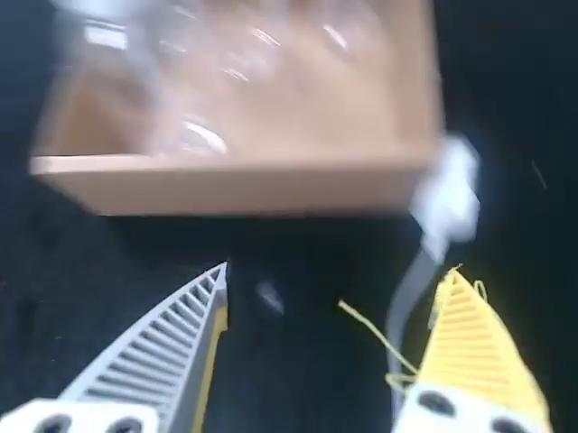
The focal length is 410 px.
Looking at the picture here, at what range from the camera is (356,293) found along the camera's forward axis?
0.201 metres

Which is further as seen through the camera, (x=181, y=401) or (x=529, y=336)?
(x=529, y=336)

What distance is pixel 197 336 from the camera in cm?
9.9

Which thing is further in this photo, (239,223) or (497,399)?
(239,223)

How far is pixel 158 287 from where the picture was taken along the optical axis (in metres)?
0.214

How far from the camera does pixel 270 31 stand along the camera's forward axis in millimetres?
286

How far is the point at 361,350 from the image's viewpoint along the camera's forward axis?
0.190 metres

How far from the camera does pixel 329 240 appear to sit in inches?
8.46

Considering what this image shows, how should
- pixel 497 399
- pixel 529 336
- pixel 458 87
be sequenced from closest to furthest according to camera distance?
1. pixel 497 399
2. pixel 529 336
3. pixel 458 87

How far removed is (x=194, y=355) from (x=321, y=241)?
12.9 cm

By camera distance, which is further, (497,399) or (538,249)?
(538,249)

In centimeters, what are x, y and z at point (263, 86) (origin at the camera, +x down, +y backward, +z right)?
(-8.7, -26.8, -1.7)

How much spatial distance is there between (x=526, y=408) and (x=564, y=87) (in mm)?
240

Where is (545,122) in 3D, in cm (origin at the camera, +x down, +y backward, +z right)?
(-5.6, -23.7, 14.9)

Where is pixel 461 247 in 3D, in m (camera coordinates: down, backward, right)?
(0.015, -0.206, 0.087)

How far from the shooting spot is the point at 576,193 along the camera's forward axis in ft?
0.702

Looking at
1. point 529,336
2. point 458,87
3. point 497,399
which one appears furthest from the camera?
point 458,87

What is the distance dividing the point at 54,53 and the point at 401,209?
0.281 meters

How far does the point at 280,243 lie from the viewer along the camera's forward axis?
8.55 inches

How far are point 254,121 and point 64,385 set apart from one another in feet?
0.578

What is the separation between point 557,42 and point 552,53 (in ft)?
0.039

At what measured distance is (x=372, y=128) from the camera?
24.5 cm

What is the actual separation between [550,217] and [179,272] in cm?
19.4
